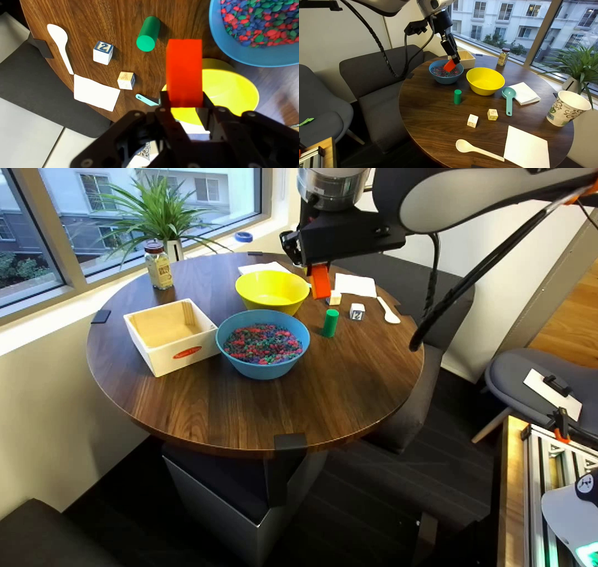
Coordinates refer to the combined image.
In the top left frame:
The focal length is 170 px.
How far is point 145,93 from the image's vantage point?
44.9cm

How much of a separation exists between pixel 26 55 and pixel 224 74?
57.06 inches

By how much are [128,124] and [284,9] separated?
0.234 metres

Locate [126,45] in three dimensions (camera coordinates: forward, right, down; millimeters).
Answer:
(340, -48, -78)

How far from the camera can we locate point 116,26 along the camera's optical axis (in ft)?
1.020

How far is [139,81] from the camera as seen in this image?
0.415 m

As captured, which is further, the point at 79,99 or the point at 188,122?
the point at 79,99

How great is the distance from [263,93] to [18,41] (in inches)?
75.44

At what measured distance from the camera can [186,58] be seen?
6.04 inches

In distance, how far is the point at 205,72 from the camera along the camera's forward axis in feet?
1.149

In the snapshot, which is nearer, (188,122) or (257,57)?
(257,57)

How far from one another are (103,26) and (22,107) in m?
1.426

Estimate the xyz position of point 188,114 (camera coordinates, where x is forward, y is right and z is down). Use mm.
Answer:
(391, 85, 68)

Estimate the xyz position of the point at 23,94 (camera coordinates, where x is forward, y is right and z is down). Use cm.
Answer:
(122.7, -90.8, 7.1)

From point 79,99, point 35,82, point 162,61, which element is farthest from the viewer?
point 35,82

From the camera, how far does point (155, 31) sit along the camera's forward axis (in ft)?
0.867

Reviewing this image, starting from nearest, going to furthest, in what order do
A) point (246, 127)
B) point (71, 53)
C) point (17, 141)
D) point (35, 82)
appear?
1. point (246, 127)
2. point (71, 53)
3. point (35, 82)
4. point (17, 141)

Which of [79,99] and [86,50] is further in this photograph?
[79,99]

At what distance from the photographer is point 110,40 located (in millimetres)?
338

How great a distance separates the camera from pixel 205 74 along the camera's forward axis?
0.353 meters

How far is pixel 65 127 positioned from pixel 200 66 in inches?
67.73

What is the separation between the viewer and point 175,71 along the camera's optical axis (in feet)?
0.503

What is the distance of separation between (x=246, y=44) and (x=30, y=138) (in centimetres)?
169.1
